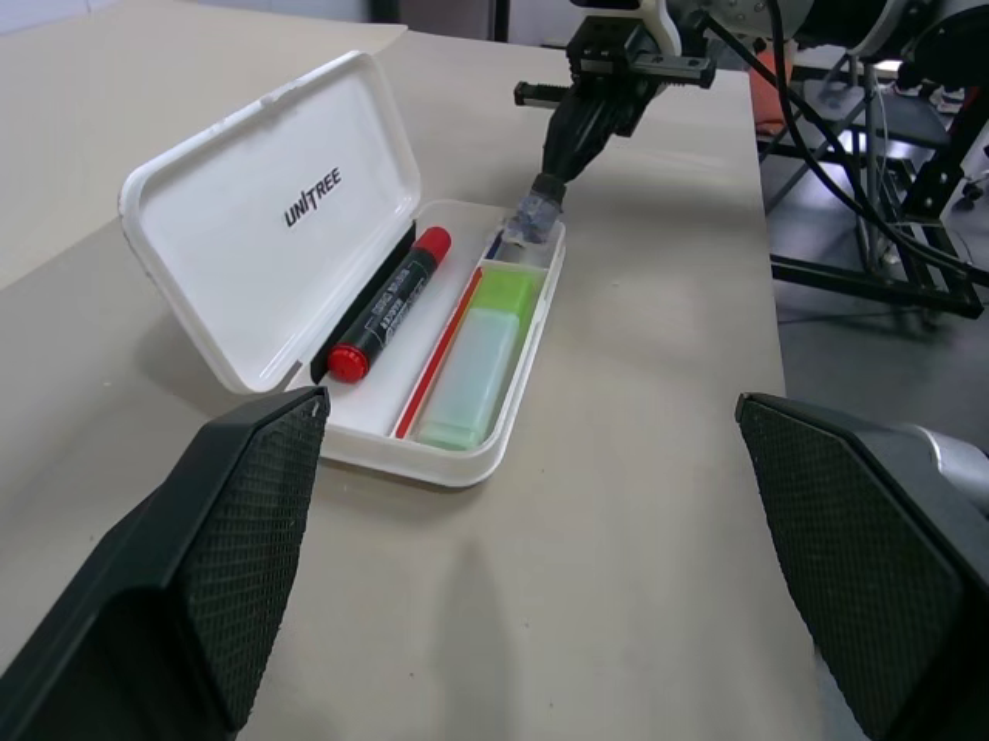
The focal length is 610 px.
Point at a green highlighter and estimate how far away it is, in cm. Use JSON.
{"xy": [455, 423], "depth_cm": 23.3}
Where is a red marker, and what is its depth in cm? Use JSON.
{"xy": [368, 335], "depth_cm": 26.6}
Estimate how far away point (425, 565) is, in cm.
20.0
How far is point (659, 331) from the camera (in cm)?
29.8
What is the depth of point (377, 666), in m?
0.177
